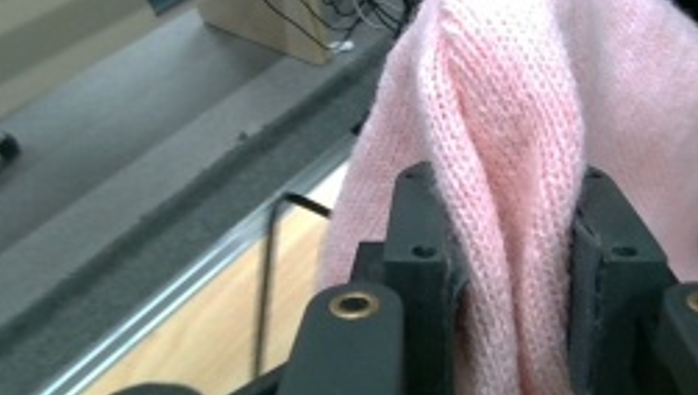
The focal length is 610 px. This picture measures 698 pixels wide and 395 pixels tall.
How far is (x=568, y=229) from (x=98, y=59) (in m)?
1.345

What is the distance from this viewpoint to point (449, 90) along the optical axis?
9.3 cm

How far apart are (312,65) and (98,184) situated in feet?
2.022

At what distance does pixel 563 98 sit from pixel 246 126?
4.950 feet

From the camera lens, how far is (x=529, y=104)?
88mm

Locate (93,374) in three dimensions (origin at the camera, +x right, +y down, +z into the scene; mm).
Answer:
(-439, 307, 1139)

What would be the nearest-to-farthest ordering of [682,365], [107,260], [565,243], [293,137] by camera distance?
[682,365]
[565,243]
[107,260]
[293,137]

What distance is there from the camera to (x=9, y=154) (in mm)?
1678

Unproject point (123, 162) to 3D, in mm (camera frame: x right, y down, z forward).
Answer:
(-542, -87, 1567)

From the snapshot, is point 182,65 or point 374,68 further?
point 182,65

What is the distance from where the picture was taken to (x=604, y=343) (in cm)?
7.5

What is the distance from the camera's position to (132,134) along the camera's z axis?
1.643 meters

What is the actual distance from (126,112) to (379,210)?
1708mm

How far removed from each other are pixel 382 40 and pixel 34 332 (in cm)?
108.1

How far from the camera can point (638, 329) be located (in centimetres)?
7.3

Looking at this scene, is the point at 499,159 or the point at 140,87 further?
the point at 140,87

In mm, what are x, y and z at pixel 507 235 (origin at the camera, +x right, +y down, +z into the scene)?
(24, 6, 90)

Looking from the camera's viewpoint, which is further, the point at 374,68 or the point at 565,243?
the point at 374,68

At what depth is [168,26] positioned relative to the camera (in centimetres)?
203.0

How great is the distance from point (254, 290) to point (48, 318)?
1.010 metres

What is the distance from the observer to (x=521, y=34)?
90 millimetres

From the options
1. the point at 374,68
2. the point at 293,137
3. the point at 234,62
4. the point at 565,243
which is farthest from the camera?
the point at 234,62

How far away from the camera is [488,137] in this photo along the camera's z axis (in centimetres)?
9.1
